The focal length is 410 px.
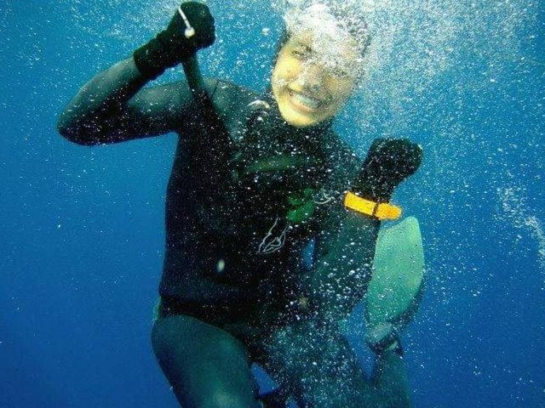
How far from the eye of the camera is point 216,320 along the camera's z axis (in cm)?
231

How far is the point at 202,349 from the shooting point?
2.11 meters

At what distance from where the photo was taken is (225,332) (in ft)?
7.45

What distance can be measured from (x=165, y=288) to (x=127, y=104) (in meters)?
1.06

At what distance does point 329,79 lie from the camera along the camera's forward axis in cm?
202

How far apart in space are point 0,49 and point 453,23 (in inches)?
935

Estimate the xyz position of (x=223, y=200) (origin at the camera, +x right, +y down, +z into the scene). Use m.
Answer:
(-0.25, -0.02, 2.15)

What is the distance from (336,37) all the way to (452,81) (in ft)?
81.4

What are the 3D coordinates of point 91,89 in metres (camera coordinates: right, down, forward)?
(-0.77, -0.49, 1.78)

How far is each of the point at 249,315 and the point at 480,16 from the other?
12.3 metres

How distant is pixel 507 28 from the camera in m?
13.5

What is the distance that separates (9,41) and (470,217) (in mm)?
45560

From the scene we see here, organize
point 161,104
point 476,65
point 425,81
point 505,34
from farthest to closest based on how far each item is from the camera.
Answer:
1. point 425,81
2. point 476,65
3. point 505,34
4. point 161,104

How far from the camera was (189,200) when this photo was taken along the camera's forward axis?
2.27 meters

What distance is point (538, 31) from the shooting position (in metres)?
12.9

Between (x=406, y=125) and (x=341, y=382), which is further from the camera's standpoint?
(x=406, y=125)

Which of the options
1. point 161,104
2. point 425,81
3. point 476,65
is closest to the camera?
point 161,104

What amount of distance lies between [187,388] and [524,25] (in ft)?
50.1

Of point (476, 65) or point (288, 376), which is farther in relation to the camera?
point (476, 65)

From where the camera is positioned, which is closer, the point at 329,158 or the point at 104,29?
the point at 329,158

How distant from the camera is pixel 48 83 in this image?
3826cm

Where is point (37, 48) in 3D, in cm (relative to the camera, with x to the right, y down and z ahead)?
(-1558, -1029, 2763)

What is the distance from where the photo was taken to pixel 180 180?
2312 mm
